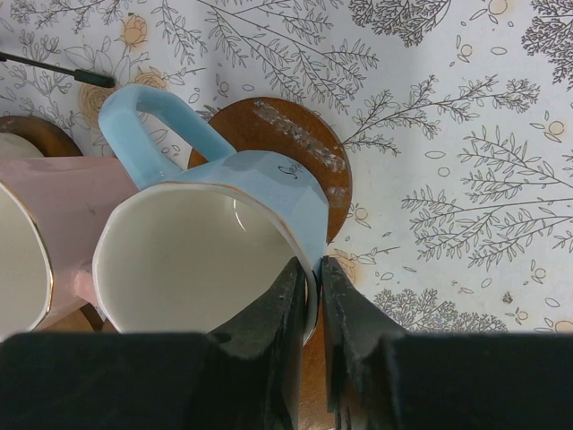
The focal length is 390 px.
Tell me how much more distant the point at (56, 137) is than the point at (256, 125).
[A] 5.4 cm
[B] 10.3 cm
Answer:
[A]
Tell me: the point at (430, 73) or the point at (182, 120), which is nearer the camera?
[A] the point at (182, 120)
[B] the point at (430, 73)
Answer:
[A]
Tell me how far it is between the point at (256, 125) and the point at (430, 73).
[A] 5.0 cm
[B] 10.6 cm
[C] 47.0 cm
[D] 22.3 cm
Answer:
[B]
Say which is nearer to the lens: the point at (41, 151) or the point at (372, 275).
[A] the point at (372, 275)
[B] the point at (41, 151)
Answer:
[A]
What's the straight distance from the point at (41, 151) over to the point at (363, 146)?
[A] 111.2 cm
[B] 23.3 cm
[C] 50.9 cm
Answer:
[B]
